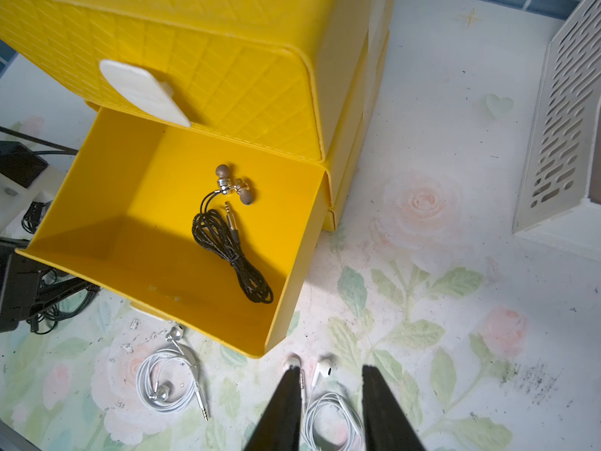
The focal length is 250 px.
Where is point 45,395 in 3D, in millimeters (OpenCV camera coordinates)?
(-287, 180, 311)

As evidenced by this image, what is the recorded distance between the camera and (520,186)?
0.276m

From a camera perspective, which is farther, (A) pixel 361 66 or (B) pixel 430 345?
(B) pixel 430 345

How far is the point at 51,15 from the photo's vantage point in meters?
0.122

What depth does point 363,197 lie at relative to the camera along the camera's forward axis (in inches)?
12.05

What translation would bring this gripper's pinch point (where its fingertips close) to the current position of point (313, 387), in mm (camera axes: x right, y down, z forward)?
(4, 103, 164)

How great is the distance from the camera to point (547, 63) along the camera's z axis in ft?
0.999

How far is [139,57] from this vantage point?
12.5cm

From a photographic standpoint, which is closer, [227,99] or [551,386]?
[227,99]

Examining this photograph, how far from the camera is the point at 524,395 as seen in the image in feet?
0.740

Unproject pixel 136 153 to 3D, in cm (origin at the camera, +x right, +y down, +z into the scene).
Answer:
(-14.6, -6.0, 24.6)

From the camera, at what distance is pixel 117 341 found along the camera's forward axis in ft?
1.026

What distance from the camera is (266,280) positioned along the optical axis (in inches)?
8.39

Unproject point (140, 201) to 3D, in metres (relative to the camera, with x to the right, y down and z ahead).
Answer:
(-0.150, -0.021, 0.258)

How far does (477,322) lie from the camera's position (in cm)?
24.9

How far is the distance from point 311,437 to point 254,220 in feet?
0.682

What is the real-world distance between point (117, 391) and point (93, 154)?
0.241m

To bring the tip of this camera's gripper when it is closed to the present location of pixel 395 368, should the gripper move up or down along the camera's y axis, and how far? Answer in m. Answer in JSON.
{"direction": "down", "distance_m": 0.086}

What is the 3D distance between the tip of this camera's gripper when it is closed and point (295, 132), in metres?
0.106

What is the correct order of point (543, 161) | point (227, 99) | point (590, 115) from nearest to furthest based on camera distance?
point (227, 99)
point (590, 115)
point (543, 161)

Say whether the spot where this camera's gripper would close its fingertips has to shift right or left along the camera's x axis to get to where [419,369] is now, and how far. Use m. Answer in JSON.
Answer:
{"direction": "right", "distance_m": 0.114}

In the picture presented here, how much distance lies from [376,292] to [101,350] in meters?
0.323

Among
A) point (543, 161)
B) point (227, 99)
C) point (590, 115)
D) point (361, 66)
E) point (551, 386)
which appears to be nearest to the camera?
point (227, 99)

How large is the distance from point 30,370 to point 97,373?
0.083m

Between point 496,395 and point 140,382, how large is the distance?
1.223ft

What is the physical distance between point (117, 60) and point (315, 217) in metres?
0.130

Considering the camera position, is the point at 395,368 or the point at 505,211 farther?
the point at 505,211
